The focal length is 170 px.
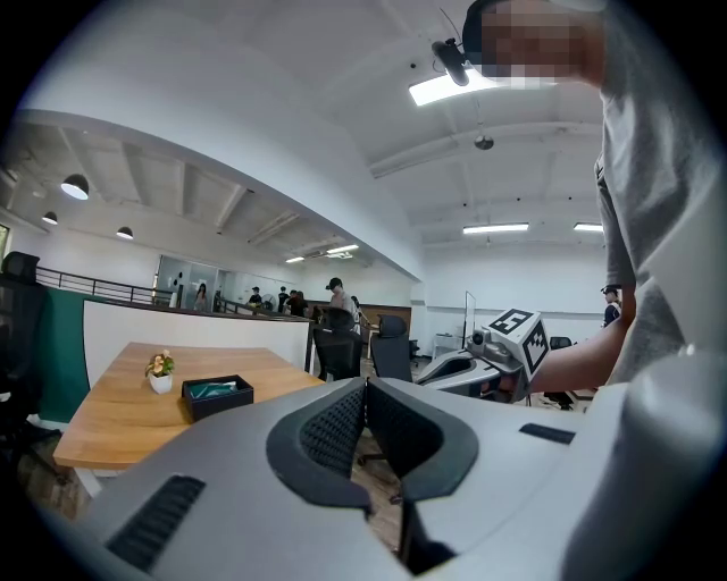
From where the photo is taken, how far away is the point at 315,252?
5610 millimetres

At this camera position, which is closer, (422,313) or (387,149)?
(387,149)

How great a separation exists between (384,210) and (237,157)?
2.420 meters

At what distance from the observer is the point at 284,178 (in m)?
1.457

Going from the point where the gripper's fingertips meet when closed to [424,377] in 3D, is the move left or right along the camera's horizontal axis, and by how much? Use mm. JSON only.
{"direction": "right", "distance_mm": 74}

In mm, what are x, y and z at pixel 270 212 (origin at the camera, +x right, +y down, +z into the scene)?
(-2489, -2132, 4091)

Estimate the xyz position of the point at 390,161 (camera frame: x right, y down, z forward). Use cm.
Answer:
(43.9, -207.1, 233.6)

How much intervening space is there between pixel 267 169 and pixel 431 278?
13.923 ft

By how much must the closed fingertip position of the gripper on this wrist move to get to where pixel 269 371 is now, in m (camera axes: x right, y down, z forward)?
(-0.534, 0.405, 0.740)

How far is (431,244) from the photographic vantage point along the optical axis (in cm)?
436.6

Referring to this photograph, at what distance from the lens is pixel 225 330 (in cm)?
105.3

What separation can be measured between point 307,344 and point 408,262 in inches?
111.79

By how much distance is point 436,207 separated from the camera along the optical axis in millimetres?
3248

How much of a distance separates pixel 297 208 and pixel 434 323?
13.536 feet

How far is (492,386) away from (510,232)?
4.670 meters

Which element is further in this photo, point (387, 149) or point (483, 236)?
point (483, 236)

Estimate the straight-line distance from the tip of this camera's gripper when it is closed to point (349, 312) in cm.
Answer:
113.2

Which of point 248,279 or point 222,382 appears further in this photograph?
point 248,279

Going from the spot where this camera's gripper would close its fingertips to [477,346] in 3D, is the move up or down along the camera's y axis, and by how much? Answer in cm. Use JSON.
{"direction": "down", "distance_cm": 2.9}

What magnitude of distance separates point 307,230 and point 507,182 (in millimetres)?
5050

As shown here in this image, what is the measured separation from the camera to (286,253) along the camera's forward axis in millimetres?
6147

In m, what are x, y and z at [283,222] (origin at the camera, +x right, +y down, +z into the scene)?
(-2.215, -1.910, 4.358)

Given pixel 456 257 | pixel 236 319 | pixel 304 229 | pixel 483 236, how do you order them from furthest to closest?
pixel 304 229 → pixel 456 257 → pixel 483 236 → pixel 236 319

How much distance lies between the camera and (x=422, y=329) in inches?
172.52

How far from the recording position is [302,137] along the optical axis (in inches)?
61.83

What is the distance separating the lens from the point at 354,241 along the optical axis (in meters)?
2.466

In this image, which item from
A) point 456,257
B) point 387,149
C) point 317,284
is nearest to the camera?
point 387,149
